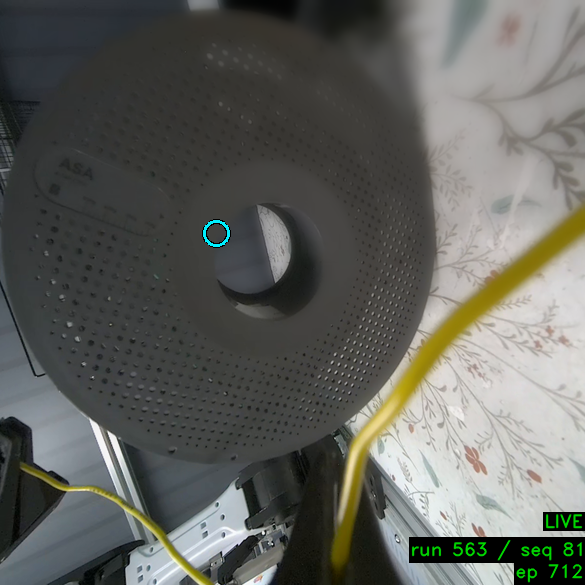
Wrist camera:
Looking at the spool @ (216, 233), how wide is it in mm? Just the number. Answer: 196
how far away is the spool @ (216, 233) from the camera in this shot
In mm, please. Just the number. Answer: 150
